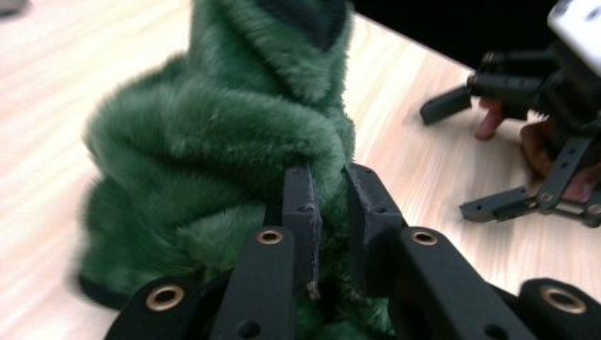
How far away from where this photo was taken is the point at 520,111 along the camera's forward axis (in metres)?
0.249

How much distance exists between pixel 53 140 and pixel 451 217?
10.76 inches

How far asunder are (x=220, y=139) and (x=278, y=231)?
0.126 feet

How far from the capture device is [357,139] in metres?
0.247

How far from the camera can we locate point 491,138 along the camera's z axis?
278 millimetres

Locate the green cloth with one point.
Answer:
[213,155]

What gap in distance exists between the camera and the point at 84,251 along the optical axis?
16.0 cm

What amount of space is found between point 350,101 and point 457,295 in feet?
0.769

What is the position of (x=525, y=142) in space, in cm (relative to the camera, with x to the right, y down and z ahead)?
(19.7, -2.4, 26.8)

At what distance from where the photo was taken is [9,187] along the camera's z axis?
173mm

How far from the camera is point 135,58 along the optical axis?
0.251 meters

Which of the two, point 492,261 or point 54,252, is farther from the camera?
point 492,261

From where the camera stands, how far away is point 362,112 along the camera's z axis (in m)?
0.267

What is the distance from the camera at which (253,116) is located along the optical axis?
93 mm

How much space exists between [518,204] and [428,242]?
0.164 m

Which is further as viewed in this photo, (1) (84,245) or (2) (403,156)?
(2) (403,156)

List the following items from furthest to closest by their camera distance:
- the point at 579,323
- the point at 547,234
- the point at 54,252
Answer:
the point at 547,234 > the point at 54,252 > the point at 579,323

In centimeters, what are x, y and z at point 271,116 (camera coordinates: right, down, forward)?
(-0.9, -1.6, 9.4)
